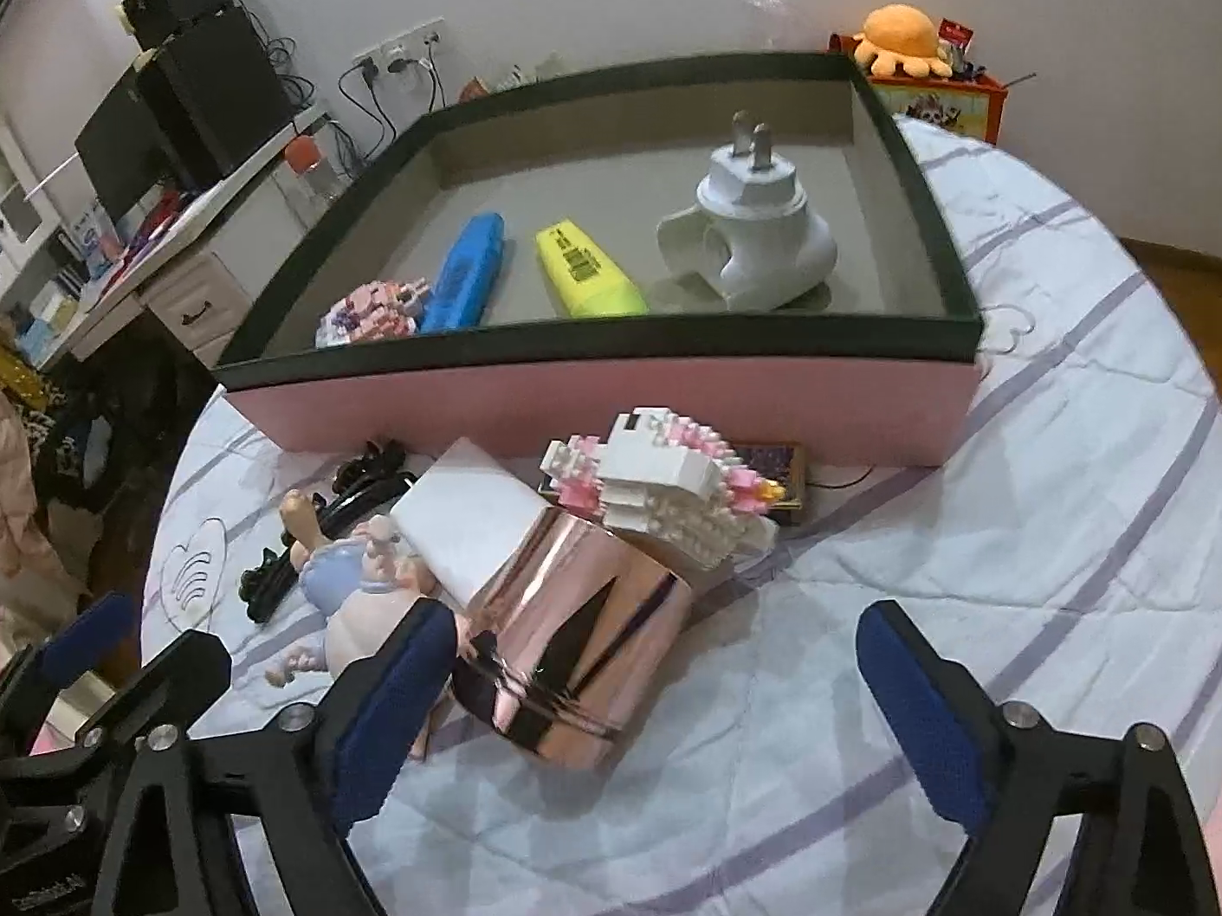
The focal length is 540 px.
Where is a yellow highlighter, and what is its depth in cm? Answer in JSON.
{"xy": [588, 271], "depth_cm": 20.2}
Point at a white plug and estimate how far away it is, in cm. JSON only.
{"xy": [751, 232], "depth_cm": 16.1}
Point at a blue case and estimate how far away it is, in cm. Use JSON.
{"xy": [467, 274], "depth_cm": 22.2}
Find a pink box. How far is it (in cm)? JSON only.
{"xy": [612, 396], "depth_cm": 14.9}
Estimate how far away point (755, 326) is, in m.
0.121
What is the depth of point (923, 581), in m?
0.132
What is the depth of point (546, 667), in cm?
10.7
